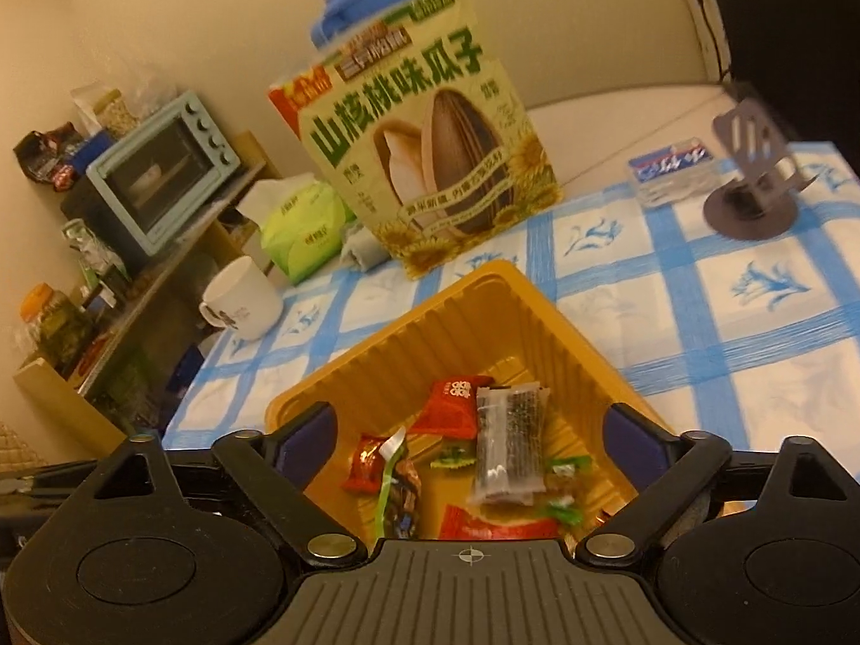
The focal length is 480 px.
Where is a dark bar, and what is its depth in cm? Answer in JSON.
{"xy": [509, 446], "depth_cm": 27.6}
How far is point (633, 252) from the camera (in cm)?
38.5
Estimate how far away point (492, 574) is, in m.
0.05
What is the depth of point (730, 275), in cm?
31.8
